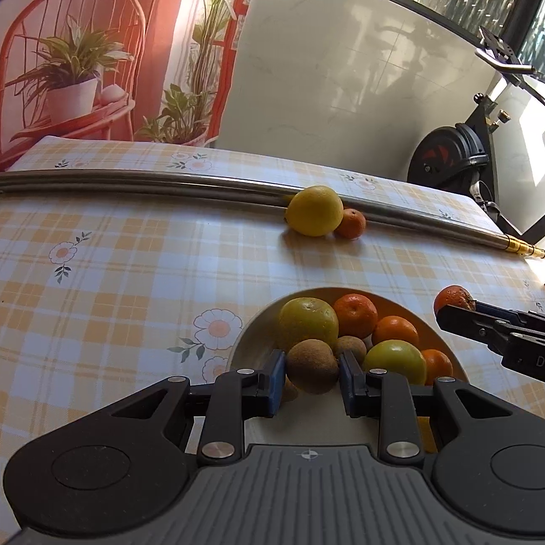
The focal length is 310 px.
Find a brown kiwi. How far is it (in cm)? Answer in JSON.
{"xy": [312, 366], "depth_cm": 13.9}
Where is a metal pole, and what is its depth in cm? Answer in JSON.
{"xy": [149, 182], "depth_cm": 31.1}
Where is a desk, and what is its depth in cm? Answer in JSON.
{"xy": [128, 268], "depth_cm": 24.8}
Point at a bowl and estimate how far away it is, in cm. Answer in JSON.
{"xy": [249, 336], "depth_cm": 21.3}
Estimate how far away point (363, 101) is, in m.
1.300
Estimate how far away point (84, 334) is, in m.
0.193
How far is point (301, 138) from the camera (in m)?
1.387
